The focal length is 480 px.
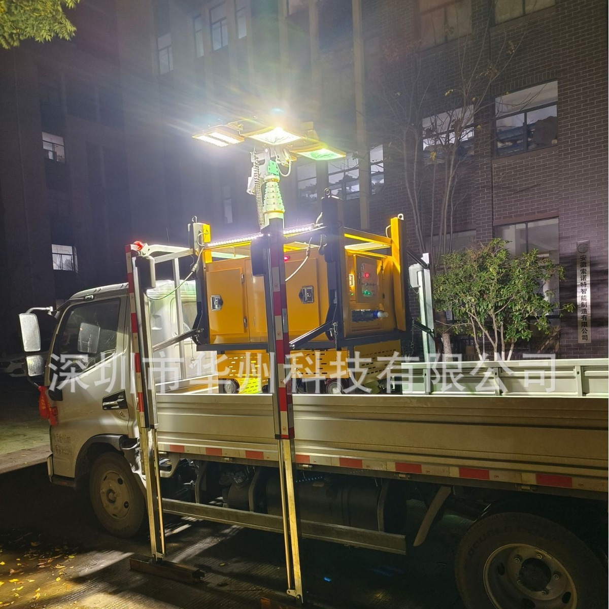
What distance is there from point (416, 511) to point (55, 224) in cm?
2361

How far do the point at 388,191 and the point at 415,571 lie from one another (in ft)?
35.4

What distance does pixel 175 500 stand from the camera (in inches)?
174

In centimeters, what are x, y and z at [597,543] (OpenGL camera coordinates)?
(161, -131, -264)

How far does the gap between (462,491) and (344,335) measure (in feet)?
5.46

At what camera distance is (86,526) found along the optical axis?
215 inches

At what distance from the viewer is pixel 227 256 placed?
5531 millimetres

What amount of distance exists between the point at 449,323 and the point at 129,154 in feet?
66.9

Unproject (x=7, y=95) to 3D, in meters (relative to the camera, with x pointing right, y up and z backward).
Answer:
(-13.56, 9.53, -21.97)

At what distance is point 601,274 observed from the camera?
10148 mm

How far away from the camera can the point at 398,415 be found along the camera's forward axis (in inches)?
118

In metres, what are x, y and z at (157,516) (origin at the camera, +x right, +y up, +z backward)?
(-1.25, -1.80, -4.07)

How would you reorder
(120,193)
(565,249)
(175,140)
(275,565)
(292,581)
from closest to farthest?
(292,581), (275,565), (565,249), (175,140), (120,193)

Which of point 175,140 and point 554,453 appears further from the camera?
point 175,140

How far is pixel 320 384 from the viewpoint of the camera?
4.68m

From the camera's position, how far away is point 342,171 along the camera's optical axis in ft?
48.1

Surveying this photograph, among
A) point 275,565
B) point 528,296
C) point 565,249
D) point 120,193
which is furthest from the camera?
point 120,193

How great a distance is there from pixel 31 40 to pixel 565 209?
2529 cm

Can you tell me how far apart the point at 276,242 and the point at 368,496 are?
1.95 metres

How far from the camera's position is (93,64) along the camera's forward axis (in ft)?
84.5

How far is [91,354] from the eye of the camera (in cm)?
507

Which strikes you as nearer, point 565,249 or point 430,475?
point 430,475

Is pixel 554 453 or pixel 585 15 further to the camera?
pixel 585 15
